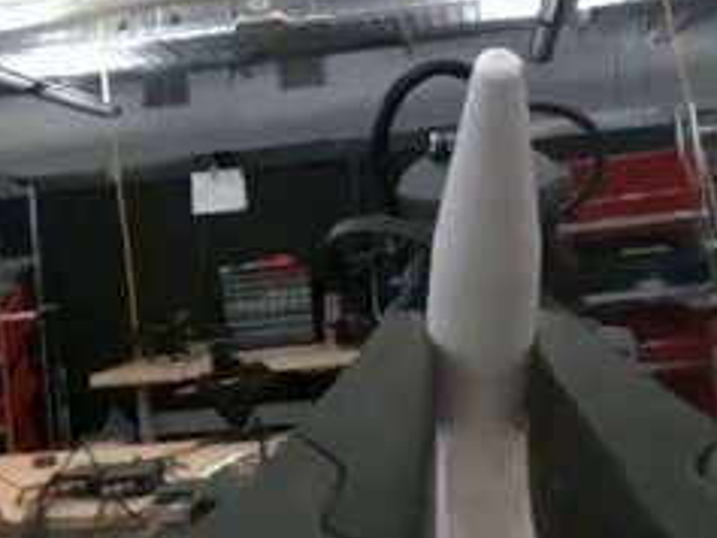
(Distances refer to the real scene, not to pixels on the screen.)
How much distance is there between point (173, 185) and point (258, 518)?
5.137 metres

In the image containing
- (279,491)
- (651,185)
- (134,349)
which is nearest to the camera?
(279,491)

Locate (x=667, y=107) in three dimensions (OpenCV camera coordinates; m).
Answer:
(1.533, -0.806, 4.771)

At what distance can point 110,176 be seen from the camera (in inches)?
202.95

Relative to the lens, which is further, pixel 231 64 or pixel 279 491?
pixel 231 64

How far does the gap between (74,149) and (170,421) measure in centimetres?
163.3

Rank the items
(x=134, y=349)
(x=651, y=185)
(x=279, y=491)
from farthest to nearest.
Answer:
(x=134, y=349)
(x=651, y=185)
(x=279, y=491)

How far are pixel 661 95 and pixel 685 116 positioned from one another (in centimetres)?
15.9

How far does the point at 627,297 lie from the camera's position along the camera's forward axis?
408.5 centimetres

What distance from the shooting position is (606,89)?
4822 millimetres

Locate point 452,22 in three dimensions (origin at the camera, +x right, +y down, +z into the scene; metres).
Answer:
(0.487, -1.283, 5.002)

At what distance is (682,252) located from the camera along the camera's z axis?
406.5cm

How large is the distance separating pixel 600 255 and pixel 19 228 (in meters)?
2.884

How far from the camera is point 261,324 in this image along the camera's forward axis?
4718mm

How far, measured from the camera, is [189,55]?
17.027 feet

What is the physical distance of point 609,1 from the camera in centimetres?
487.4

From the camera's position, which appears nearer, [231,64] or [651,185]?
[651,185]

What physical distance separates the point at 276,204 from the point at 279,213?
0.165 ft

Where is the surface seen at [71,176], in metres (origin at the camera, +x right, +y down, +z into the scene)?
(-1.501, -0.489, 5.156)

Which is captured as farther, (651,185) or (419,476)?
(651,185)

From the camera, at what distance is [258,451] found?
90.54 inches

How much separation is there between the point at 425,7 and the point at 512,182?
4.955 m

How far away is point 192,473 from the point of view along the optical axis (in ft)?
7.248
